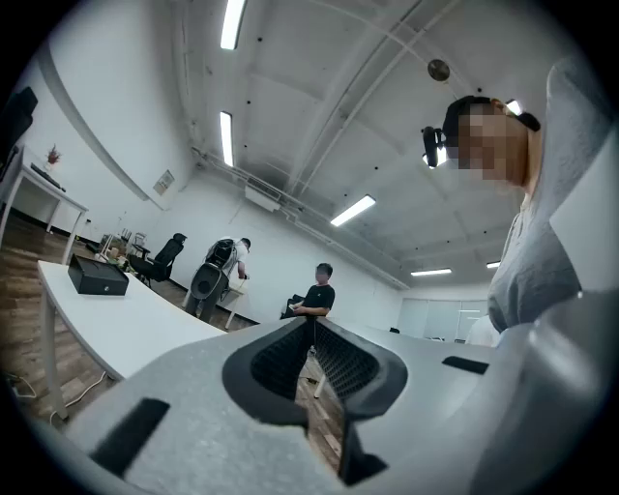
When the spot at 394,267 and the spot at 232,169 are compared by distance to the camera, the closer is the spot at 232,169.
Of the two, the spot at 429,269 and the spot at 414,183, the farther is the spot at 429,269.
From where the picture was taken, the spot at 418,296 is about 430 centimeters away.
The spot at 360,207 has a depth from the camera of 232 centimeters.
